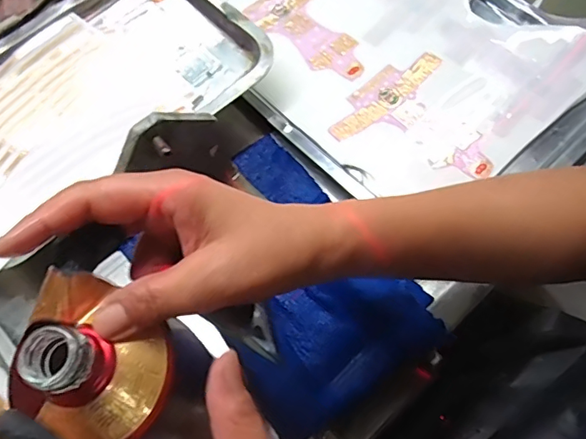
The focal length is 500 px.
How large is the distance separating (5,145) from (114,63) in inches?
4.73

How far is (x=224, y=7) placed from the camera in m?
0.464

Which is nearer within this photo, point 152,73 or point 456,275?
point 456,275

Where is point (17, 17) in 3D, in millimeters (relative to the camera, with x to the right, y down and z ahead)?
(-290, -213, 519)

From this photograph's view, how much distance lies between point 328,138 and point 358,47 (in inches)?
4.71

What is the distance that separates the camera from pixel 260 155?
46.7 centimetres

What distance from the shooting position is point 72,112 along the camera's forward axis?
44.2 cm

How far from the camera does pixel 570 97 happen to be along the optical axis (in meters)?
0.473

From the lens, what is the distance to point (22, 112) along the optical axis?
0.446m

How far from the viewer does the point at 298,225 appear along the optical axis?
0.247m

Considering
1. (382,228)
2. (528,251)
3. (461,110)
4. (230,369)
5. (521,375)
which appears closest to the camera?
(230,369)

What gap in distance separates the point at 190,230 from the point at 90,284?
54 mm

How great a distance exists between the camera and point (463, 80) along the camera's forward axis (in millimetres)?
490

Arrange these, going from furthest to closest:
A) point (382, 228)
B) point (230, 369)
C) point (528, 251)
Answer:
point (528, 251)
point (382, 228)
point (230, 369)

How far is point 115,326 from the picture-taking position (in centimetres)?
22.3

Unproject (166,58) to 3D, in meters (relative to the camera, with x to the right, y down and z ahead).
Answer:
(-0.119, -0.152, 0.465)

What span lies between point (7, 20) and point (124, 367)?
18.13 inches

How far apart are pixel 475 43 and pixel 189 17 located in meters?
0.288

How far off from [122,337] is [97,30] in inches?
14.39

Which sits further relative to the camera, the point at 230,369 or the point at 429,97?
the point at 429,97

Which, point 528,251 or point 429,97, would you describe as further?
point 429,97

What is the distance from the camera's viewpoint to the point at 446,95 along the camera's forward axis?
48.4 centimetres

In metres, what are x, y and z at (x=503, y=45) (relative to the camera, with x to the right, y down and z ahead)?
(0.214, -0.177, 0.505)
